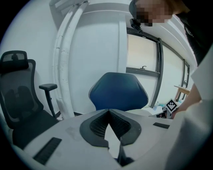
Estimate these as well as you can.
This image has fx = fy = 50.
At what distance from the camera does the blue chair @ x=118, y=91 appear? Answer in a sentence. The blue chair @ x=118, y=91 sits about 37.0 centimeters away.
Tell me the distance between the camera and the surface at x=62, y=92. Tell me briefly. About 42.7 centimeters from the camera.
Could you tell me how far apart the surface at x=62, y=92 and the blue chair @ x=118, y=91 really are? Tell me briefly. Close to 55.9 centimeters.
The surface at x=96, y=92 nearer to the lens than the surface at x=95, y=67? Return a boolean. True
